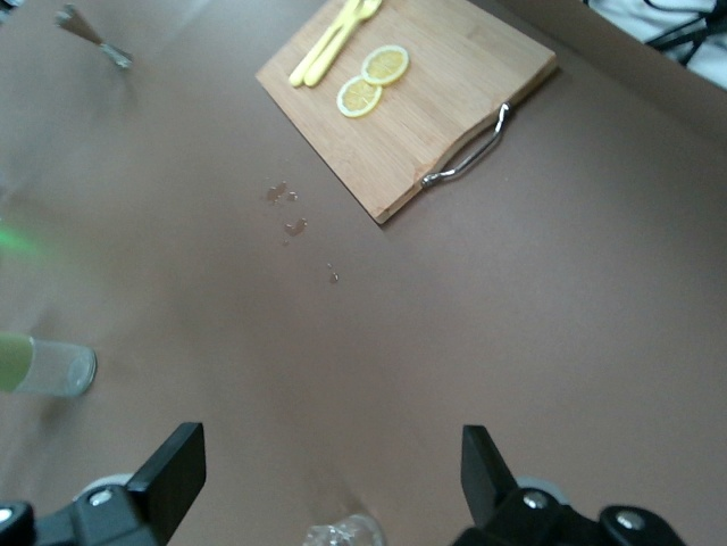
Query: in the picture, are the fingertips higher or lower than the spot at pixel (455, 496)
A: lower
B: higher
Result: B
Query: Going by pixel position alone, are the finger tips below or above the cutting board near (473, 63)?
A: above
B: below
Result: B
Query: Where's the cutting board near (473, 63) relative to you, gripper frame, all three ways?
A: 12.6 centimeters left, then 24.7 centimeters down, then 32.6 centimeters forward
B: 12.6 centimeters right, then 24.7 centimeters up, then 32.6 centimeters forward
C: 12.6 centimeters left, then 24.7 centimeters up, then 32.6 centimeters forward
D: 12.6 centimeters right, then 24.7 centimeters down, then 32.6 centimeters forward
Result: B
